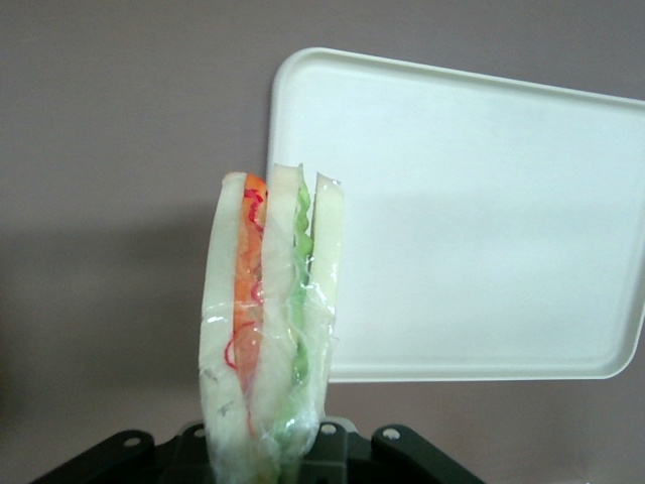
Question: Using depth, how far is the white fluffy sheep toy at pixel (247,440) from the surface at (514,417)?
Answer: No white fluffy sheep toy in view

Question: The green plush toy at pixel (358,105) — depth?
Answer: Not in this picture

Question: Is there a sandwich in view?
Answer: Yes

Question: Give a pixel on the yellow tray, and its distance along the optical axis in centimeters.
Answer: Yellow tray not visible

